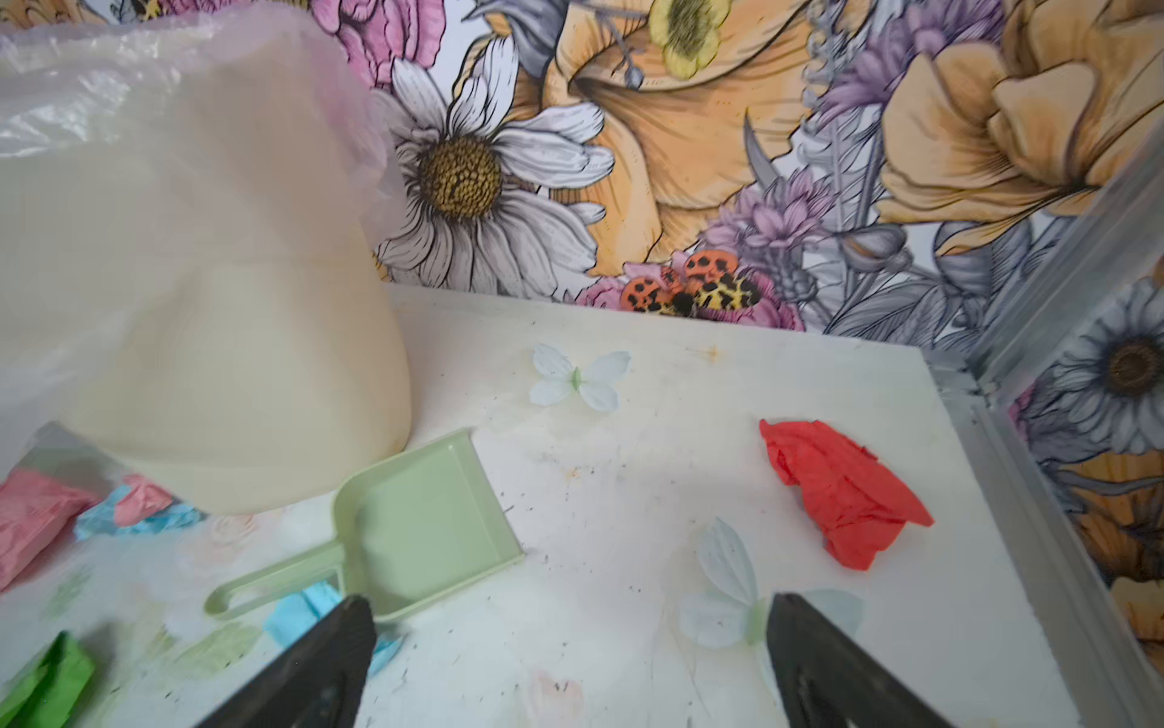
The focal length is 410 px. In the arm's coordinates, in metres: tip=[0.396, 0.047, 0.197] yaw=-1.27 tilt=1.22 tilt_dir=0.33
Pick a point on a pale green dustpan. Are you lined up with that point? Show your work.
Pale green dustpan: pixel (427, 522)
Spot straight below the gripper: (591, 722)
Gap right in the image ≈ -0.123 m
Gap up in the image ≈ 0.119 m
Image right, in the arm's axes = (cos(yaw), sin(yaw)) = (cos(-1.27), sin(-1.27)) = (0.296, -0.955)
Image up, in the arm's axes = (-sin(yaw), cos(yaw)) = (0.955, 0.296)
Move = gap right × image right + gap up × image up = -0.123 × (0.296, -0.955) + 0.119 × (0.955, 0.296) = (0.077, 0.153) m
New position = tip + move = (0.396, 0.047) + (0.077, 0.153) = (0.473, 0.200) m
Distance to move = √(0.077² + 0.153²) = 0.171 m
Lined up (within 0.02 m)? 0.171 ≥ 0.02, so no
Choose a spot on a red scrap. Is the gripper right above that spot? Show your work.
Red scrap: pixel (840, 492)
Spot straight below the gripper: (591, 722)
Gap right in the image ≈ 0.187 m
Gap up in the image ≈ 0.120 m
Image right, in the arm's axes = (cos(yaw), sin(yaw)) = (cos(-1.27), sin(-1.27)) = (0.296, -0.955)
Image up, in the arm's axes = (-sin(yaw), cos(yaw)) = (0.955, 0.296)
Move = gap right × image right + gap up × image up = 0.187 × (0.296, -0.955) + 0.120 × (0.955, 0.296) = (0.170, -0.143) m
New position = tip + move = (0.396, 0.047) + (0.170, -0.143) = (0.566, -0.096) m
Distance to move = √(0.170² + (-0.143)²) = 0.222 m
Lined up (within 0.02 m)? 0.222 ≥ 0.02, so no
